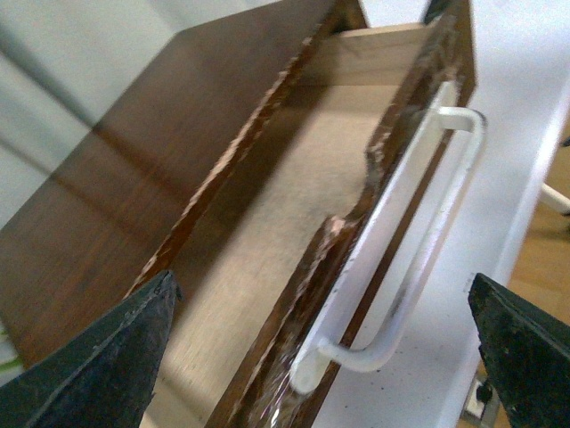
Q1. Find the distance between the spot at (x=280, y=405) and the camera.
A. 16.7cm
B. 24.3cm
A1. A. 16.7cm

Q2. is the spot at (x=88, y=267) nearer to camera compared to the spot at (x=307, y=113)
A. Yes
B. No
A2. A. Yes

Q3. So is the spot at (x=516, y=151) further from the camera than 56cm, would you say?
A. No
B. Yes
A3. A. No

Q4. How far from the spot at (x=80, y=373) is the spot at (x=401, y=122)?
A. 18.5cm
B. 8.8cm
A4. A. 18.5cm

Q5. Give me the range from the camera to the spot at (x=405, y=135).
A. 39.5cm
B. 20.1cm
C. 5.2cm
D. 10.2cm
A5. B. 20.1cm

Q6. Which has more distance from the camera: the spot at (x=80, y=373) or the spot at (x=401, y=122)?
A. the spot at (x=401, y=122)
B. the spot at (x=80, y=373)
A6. A. the spot at (x=401, y=122)

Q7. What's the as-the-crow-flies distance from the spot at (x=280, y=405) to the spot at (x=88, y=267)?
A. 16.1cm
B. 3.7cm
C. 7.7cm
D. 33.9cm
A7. A. 16.1cm

